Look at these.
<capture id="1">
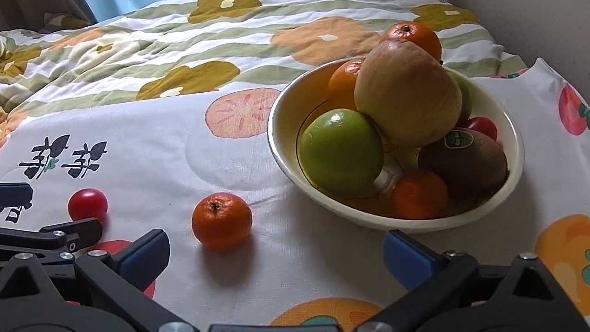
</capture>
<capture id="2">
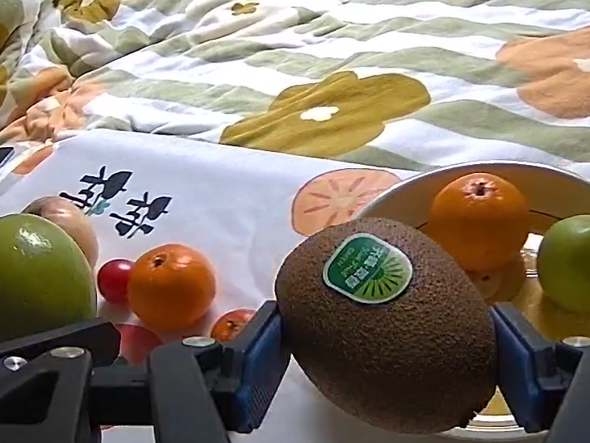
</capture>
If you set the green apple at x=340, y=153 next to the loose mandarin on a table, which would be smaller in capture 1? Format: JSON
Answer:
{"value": "loose mandarin"}
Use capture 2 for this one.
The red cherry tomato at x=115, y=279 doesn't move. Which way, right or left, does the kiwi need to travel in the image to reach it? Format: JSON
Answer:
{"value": "left"}
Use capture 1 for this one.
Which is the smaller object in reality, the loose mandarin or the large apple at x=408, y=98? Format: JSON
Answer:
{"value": "loose mandarin"}
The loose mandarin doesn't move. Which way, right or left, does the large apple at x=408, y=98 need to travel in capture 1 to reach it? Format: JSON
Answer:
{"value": "left"}
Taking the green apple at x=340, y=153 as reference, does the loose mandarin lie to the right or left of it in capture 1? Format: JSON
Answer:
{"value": "left"}
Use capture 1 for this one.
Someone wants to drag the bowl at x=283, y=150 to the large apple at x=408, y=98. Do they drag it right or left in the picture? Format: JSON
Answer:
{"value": "right"}
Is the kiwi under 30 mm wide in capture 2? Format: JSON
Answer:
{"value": false}
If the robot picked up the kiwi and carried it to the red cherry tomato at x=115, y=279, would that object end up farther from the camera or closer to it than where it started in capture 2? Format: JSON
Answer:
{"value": "farther"}
